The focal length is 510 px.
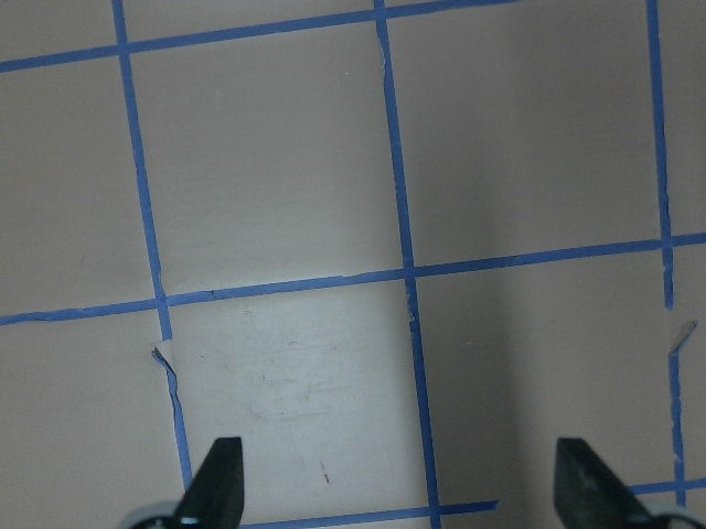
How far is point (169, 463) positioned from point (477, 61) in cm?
49.1

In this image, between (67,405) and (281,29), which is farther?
(67,405)

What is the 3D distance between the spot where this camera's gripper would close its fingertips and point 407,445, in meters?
0.37

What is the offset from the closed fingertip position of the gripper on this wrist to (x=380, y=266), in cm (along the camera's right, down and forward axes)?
(0.9, -5.6, 32.7)

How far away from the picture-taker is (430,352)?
0.49 metres

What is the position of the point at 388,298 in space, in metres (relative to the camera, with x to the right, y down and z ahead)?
(0.030, 0.033, 0.491)

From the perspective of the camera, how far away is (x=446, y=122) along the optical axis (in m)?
0.47

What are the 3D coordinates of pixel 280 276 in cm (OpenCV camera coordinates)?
(-7.4, 1.2, 49.1)

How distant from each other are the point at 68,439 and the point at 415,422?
348 millimetres

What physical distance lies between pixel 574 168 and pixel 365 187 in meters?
0.20

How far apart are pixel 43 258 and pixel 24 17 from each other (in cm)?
22.6

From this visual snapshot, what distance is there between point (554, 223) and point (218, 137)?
1.068 feet

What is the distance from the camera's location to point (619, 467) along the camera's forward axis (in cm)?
50.2

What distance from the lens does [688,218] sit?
0.48 m

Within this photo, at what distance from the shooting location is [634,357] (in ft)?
1.61

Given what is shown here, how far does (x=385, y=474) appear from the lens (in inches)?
19.99

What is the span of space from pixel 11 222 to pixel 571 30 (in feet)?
1.83

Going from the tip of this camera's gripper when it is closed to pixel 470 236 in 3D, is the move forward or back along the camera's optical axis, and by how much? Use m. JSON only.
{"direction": "forward", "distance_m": 0.323}

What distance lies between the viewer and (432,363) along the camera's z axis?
49.6cm

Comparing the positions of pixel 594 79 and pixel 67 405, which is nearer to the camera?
pixel 594 79

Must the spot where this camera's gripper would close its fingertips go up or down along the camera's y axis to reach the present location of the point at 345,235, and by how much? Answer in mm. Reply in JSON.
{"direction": "up", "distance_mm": 85}

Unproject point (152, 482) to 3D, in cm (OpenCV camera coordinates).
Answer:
(-20.7, 22.1, 51.4)

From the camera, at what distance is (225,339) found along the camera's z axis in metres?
0.50

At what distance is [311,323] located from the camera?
0.49 m
